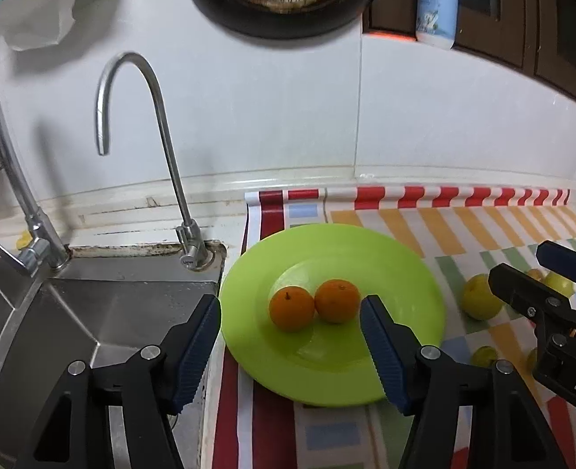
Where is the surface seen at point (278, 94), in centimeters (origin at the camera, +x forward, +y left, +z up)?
(30.5, 1.2, 17.3)

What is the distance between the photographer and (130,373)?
2.49 inches

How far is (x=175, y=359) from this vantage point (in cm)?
7.4

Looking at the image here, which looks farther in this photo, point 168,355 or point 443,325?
point 443,325

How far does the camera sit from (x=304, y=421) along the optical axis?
0.573 feet

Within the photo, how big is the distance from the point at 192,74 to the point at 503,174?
1.740ft

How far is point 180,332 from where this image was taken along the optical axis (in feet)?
0.287

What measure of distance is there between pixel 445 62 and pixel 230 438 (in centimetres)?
47.9

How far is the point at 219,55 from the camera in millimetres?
268

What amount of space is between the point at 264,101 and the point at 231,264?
20.6cm

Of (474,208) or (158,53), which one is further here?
(474,208)

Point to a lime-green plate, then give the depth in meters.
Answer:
(338, 390), 0.181 meters

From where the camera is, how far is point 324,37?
260 mm

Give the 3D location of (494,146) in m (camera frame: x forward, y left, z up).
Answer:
(0.346, -0.350, 0.148)

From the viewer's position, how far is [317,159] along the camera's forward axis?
0.366 meters

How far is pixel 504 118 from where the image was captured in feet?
1.029

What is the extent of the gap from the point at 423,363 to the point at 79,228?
532 millimetres

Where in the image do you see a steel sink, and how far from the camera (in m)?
(72, 328), 0.258 m

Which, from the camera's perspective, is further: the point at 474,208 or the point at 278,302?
the point at 474,208
